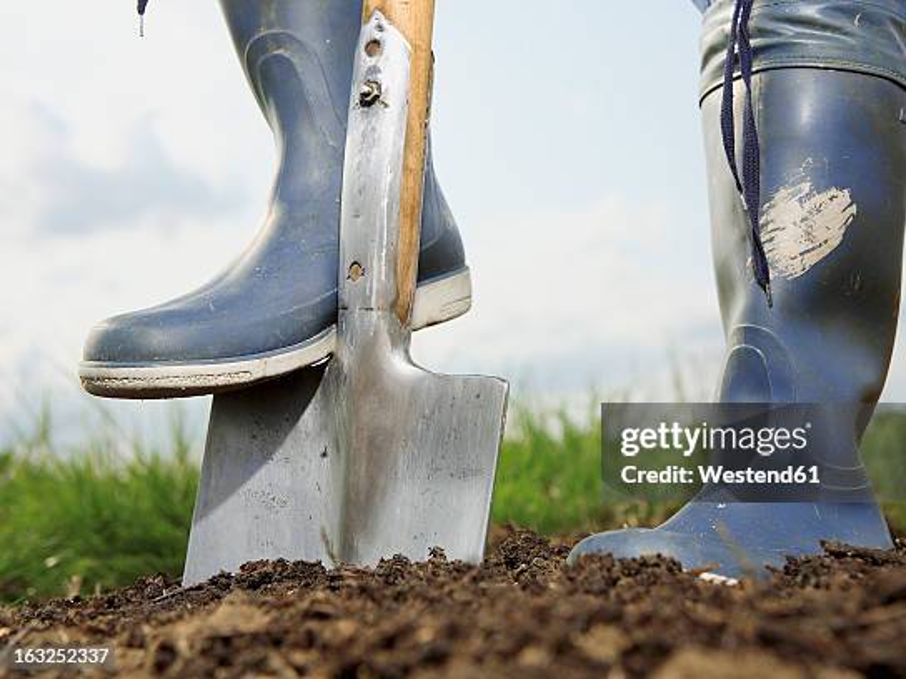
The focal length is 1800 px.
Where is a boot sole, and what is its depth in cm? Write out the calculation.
Position in the image: (258, 365)
Edge pixels: (89, 391), (468, 302)
Size in pixels = √((468 − 89)² + (391 − 302)²) = 389 px
Physical size ≈ 27.8 cm
Distance = focal length × physical size / size in pixels = 1800 × 27.8 / 389 = 128.6 cm
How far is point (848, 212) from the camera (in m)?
1.193
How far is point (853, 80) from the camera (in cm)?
119.7
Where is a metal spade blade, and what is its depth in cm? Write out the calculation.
Position in the image: (380, 383)
Edge pixels: (370, 19), (420, 558)
Size in pixels = √((420 − 370)² + (558 − 19)²) = 541 px
Physical size ≈ 38.3 cm
Distance = focal length × physical size / size in pixels = 1800 × 38.3 / 541 = 127.4 cm
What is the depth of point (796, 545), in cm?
116.1
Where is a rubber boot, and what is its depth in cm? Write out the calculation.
Position in the image: (811, 303)
Edge pixels: (746, 573), (846, 74)
Size in pixels = √((846 − 746)² + (573 − 74)²) = 509 px
Physical size ≈ 33.8 cm
Distance = focal length × physical size / size in pixels = 1800 × 33.8 / 509 = 119.5 cm
